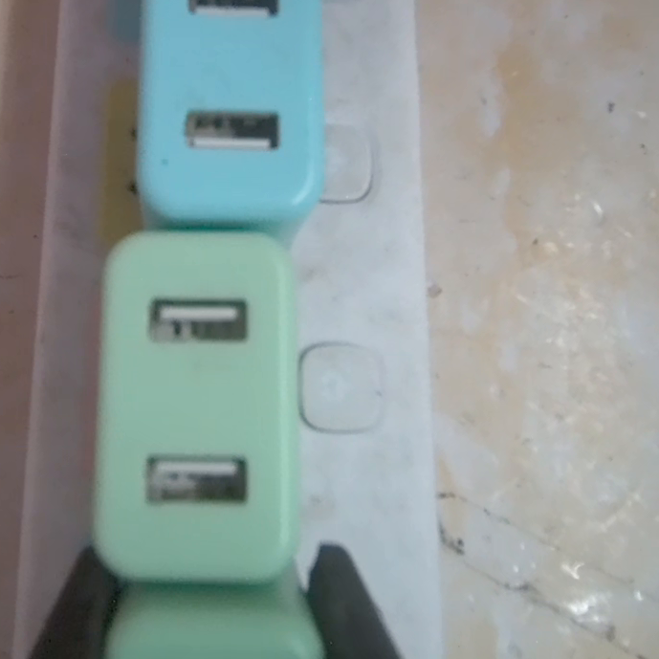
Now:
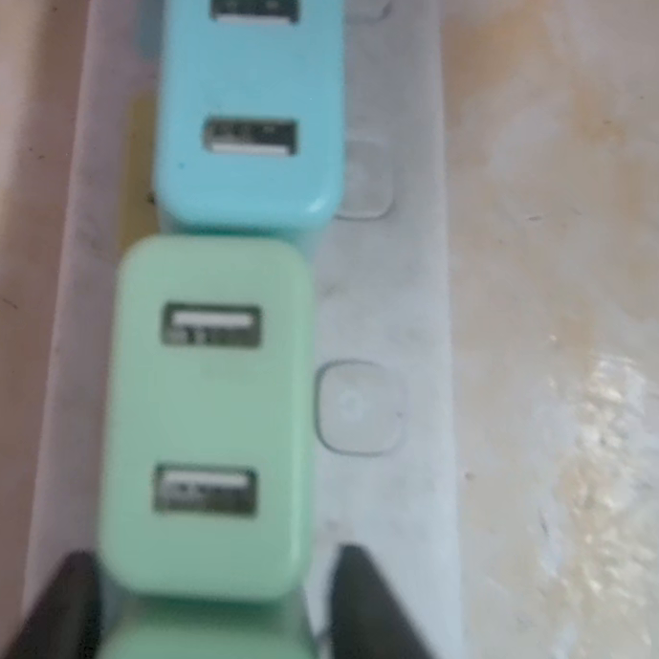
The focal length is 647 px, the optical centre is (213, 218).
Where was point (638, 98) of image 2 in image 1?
out of view
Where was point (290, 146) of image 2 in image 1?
moved
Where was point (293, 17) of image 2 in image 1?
moved
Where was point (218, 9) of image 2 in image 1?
moved
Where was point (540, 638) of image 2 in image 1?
[484, 183]
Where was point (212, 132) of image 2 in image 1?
moved
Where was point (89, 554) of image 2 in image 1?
on the gripper
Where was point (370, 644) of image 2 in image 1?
on the gripper
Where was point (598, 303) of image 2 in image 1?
out of view
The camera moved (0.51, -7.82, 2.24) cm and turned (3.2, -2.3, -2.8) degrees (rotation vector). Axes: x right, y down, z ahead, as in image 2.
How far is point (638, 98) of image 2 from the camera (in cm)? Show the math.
Match in image 1: out of view, so can't triangulate
Estimated depth ≈ 16.4 cm
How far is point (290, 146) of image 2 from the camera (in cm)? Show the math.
Match in image 1: it moved, so can't triangulate
Estimated depth ≈ 8.6 cm
